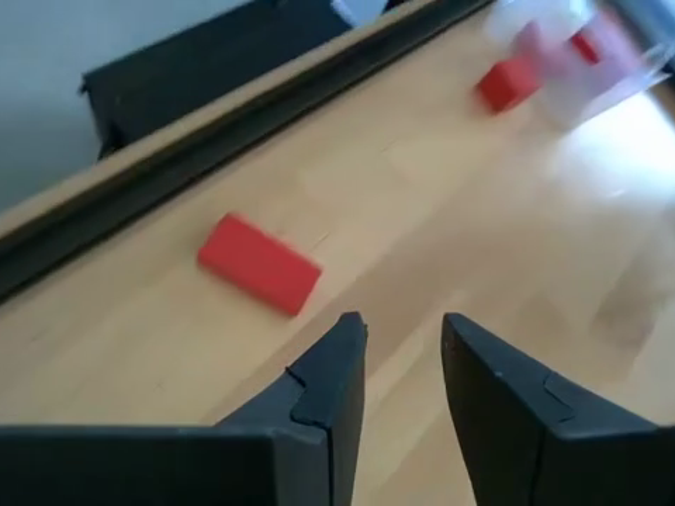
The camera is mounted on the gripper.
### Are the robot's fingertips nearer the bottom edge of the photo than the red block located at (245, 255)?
Yes.

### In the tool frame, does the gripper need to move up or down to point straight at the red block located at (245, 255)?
Down.

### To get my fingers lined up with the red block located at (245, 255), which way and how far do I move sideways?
Left: 7.1 centimeters.

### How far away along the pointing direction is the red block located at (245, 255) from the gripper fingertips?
12.9 centimeters.

